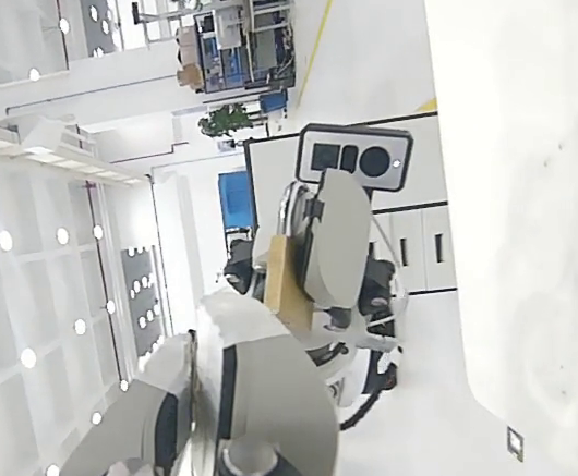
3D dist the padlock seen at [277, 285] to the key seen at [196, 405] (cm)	11.0
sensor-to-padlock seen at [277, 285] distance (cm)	22.0
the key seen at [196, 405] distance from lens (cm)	11.2
